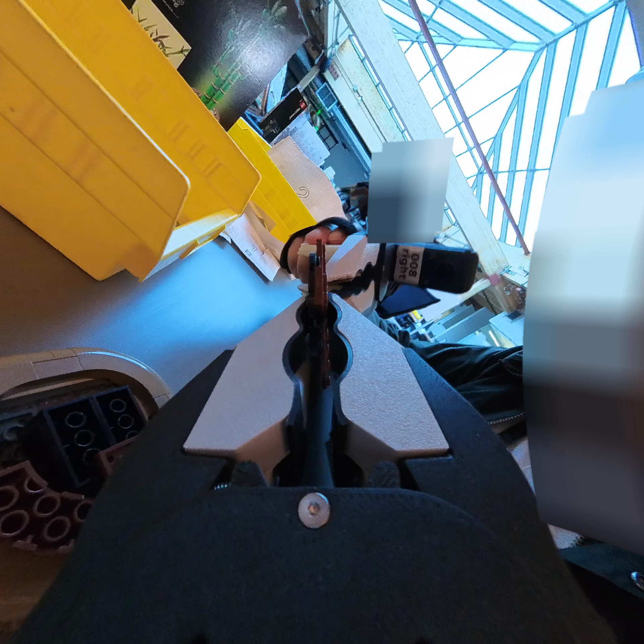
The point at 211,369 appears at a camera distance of 0.088 m.
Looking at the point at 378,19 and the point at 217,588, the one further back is the point at 378,19.
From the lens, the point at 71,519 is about 0.091 m away.
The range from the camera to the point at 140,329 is 0.190 m.
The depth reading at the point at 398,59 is 4.664 m.
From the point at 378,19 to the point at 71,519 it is 6.718 m.
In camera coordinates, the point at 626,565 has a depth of 0.203 m.
